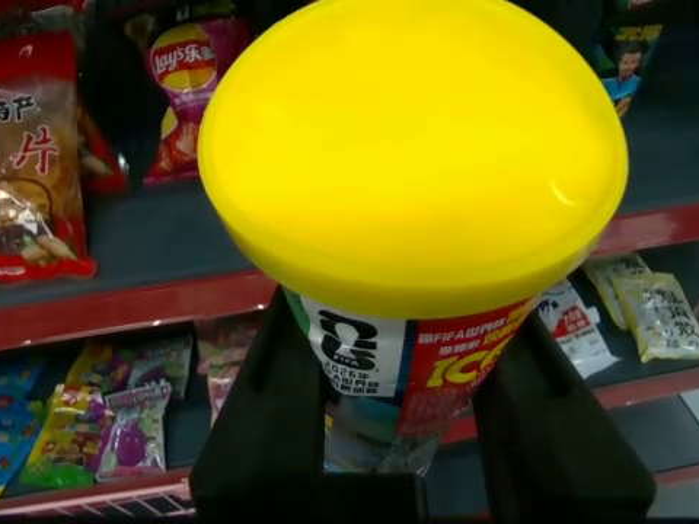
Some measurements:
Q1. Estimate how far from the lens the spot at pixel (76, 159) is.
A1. Approx. 50.7 cm

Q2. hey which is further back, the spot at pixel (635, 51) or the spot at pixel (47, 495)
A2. The spot at pixel (47, 495)

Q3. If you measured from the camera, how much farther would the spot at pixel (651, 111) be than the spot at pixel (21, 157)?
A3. Approx. 16.4 cm

